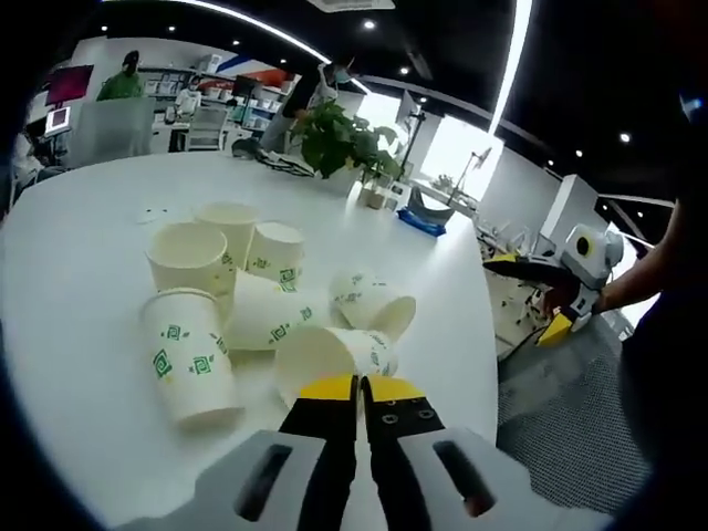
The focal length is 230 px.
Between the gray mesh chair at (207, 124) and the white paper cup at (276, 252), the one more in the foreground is the white paper cup.
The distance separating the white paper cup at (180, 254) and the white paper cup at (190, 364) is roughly 8.1 cm.
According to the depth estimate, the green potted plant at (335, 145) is 63.5 cm from the camera.
